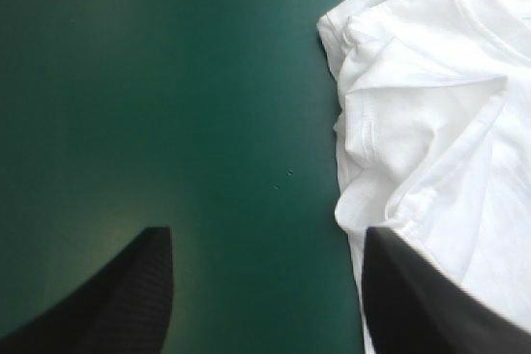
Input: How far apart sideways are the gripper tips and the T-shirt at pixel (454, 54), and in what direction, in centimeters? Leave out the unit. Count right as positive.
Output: 12.7
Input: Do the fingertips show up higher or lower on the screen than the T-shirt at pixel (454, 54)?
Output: lower
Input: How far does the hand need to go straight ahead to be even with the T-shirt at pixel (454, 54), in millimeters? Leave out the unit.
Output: 221
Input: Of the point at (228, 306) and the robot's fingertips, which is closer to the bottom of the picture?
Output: the point at (228, 306)
